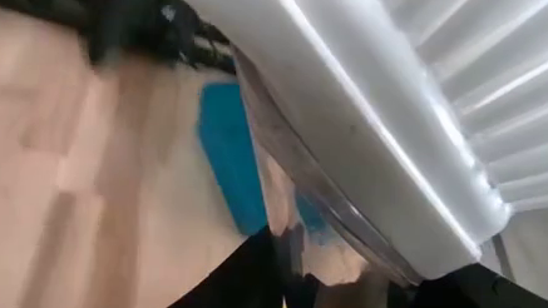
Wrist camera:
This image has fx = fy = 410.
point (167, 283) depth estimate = 0.399 m
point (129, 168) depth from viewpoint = 0.452 m
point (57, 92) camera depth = 0.471 m
